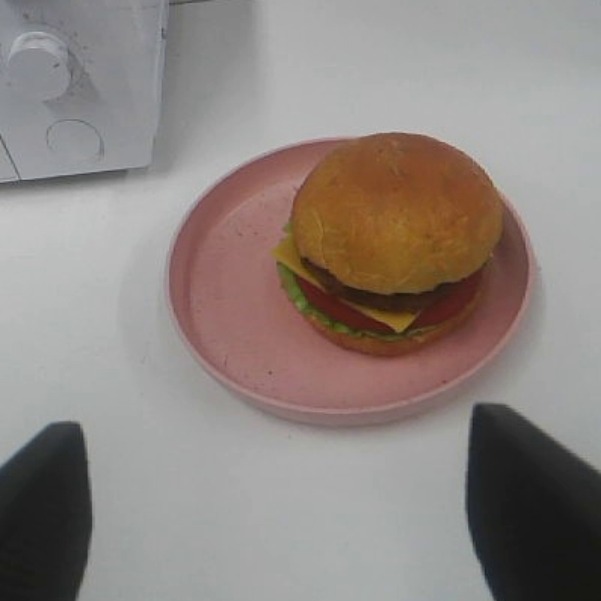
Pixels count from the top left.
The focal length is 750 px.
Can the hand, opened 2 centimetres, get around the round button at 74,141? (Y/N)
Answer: N
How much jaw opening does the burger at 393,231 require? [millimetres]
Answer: ~109 millimetres
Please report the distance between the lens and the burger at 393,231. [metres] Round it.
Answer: ~0.36 metres
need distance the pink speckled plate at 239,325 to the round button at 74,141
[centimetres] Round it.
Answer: ~17 centimetres
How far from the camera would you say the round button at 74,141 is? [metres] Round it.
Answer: ~0.50 metres
